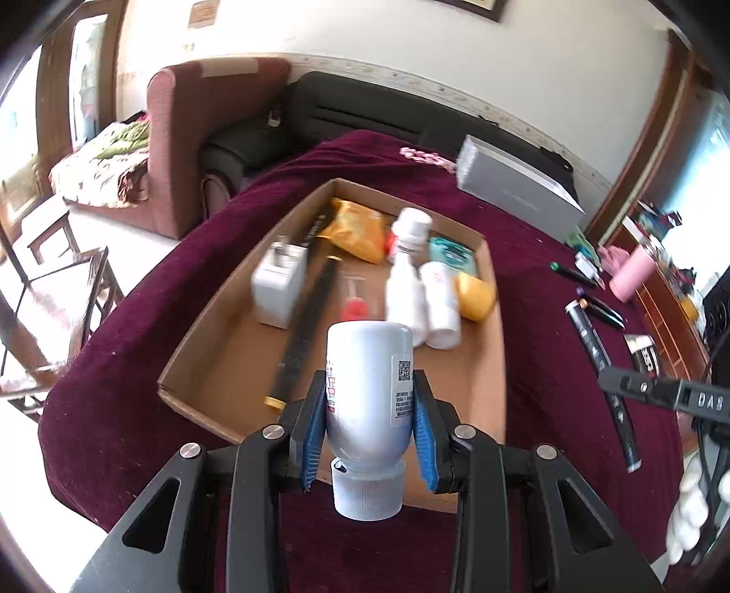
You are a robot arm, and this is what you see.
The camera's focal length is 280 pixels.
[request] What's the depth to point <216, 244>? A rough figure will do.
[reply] That's 226 mm.
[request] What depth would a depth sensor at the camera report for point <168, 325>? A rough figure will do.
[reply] 165 mm, roughly.
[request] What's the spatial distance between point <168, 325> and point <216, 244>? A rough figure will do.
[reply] About 93 mm.
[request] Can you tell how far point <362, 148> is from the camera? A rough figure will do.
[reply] Depth: 515 mm.
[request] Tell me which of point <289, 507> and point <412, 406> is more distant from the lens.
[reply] Probably point <289, 507>.
